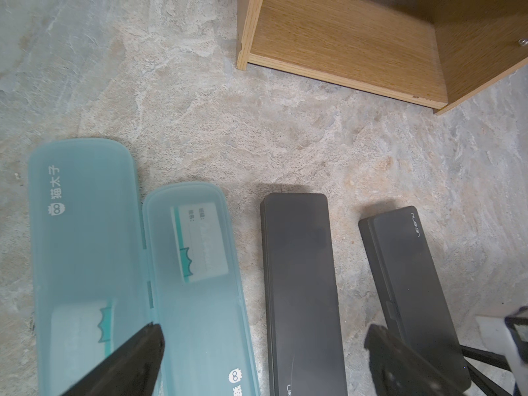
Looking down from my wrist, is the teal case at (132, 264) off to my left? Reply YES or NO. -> YES.
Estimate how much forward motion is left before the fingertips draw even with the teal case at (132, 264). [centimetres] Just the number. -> 7.9
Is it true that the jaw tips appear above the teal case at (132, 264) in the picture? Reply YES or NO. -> NO.
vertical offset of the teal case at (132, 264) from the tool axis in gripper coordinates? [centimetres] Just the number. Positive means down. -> 3.3
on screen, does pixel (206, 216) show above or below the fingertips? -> Above.
